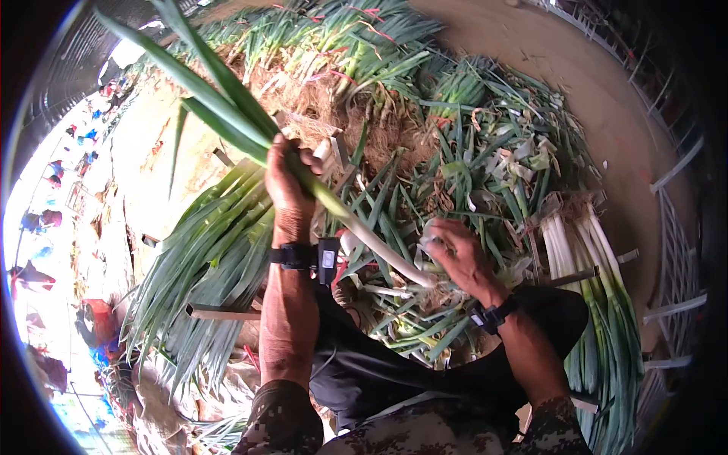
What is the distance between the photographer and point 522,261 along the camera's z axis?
0.642 meters

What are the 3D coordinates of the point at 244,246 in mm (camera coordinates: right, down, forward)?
(-305, 53, 557)

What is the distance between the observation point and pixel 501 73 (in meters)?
1.105

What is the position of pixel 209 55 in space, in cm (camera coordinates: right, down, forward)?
(-24.6, -27.8, 24.1)

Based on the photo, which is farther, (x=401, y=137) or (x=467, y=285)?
(x=401, y=137)

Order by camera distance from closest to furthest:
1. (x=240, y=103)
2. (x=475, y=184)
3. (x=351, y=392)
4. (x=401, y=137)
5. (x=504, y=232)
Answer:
(x=240, y=103), (x=351, y=392), (x=504, y=232), (x=475, y=184), (x=401, y=137)

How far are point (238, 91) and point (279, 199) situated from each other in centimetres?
19.1

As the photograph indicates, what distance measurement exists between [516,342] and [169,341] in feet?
2.652

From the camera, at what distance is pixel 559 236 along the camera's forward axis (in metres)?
0.516

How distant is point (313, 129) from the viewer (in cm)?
69.9

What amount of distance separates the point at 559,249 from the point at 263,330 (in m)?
0.785

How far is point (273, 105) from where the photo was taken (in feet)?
3.905

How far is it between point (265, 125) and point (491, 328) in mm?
478

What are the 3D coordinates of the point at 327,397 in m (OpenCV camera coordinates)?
(-0.062, 0.321, 0.347)

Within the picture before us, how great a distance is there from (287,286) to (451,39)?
217.2 centimetres

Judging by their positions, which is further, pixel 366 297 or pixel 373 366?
pixel 366 297

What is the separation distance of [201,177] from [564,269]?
69.75 inches

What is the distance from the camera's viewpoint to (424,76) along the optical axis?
1074 millimetres

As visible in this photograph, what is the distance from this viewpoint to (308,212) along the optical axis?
1.106ft

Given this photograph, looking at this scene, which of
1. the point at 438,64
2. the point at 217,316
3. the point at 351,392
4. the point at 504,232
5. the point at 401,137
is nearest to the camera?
the point at 351,392

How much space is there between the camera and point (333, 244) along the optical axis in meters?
0.356

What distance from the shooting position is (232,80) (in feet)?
0.891

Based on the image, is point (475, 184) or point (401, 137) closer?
point (475, 184)
